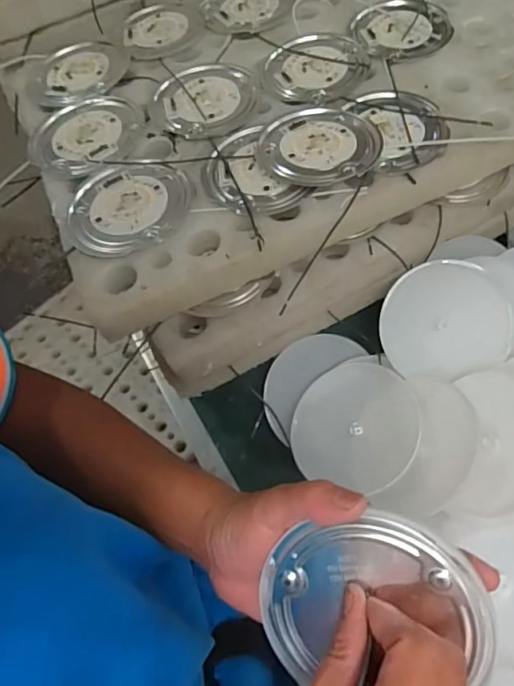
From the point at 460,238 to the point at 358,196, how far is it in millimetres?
124

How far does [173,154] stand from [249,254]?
0.133 metres

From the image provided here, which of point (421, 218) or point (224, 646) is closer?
point (224, 646)

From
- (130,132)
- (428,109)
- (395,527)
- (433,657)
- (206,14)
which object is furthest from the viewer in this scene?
(206,14)

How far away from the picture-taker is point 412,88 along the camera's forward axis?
445 millimetres

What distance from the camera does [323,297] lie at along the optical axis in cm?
43.4

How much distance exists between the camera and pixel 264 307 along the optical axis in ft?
1.347

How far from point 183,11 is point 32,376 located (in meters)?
0.450

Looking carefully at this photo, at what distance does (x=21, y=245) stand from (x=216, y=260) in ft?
5.166

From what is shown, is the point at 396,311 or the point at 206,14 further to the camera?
the point at 206,14

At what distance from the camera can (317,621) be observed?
25.6cm

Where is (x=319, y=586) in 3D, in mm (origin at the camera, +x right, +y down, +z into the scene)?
(33, 116, 251)

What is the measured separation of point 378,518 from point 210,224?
272 millimetres

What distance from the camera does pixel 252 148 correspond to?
436mm

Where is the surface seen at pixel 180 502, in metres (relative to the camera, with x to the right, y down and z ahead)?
(-0.039, 0.087, 0.298)

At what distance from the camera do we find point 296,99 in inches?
18.24

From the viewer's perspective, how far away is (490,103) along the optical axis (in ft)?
1.424

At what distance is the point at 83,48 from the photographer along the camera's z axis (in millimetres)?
556

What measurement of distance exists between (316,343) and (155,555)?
0.776 ft

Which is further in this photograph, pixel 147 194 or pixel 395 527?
pixel 147 194

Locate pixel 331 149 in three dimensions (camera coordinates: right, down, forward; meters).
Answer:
(0.065, -0.164, 0.412)

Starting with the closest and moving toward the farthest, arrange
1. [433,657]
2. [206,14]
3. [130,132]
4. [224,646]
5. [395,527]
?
[433,657], [395,527], [224,646], [130,132], [206,14]

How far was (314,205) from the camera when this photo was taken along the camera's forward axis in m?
0.407
